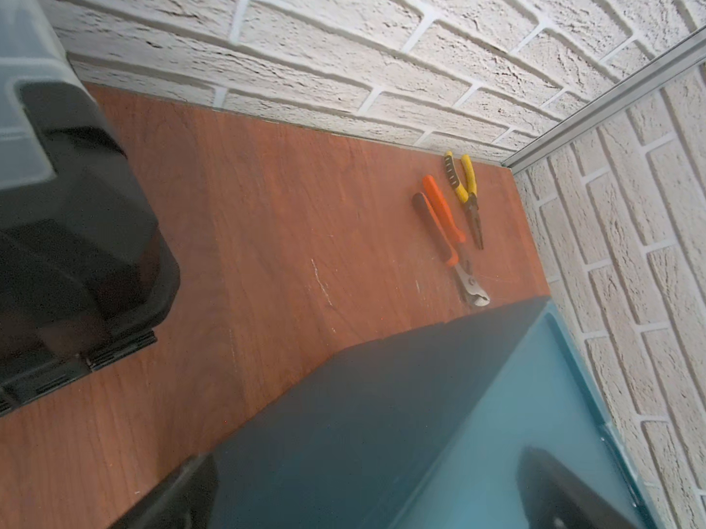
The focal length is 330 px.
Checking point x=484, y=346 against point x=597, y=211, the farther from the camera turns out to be point x=597, y=211.
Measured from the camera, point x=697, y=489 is 49cm away.
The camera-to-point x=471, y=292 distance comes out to 48cm.
